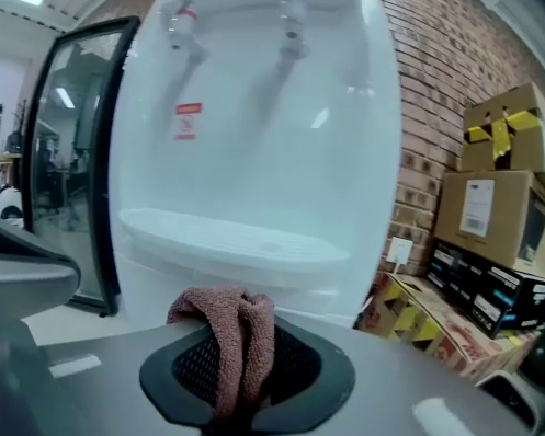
For the cloth near (233, 353) versus the point at (301, 119), closer to the camera is the cloth near (233, 353).
The distance from the dispenser near (258, 117) to the cloth near (233, 353) is 0.180 m.
The camera sees the dispenser near (258, 117) at a depth of 0.146 m.
